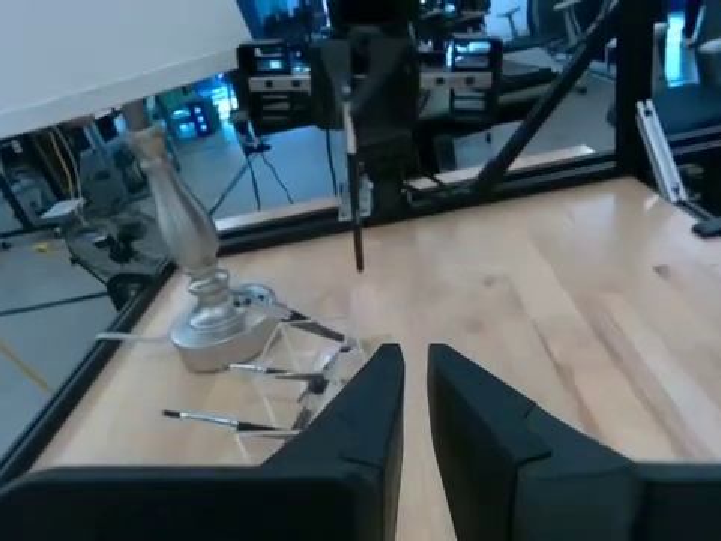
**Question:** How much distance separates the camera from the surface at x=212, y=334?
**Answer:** 526 millimetres

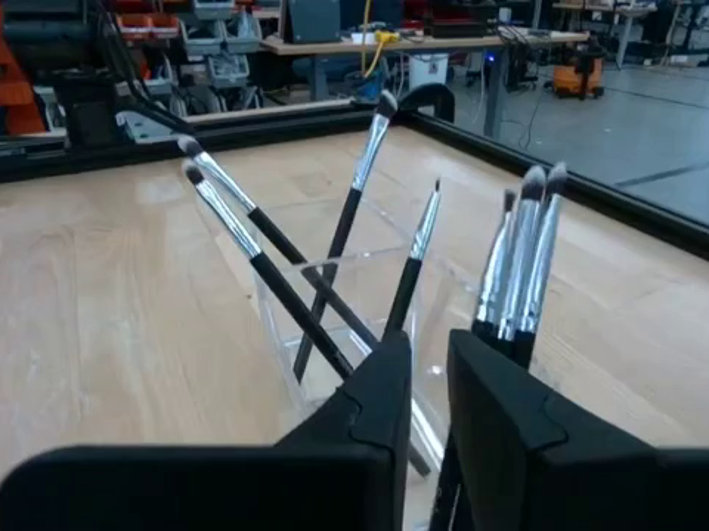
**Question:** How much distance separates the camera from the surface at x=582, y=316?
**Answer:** 278 millimetres

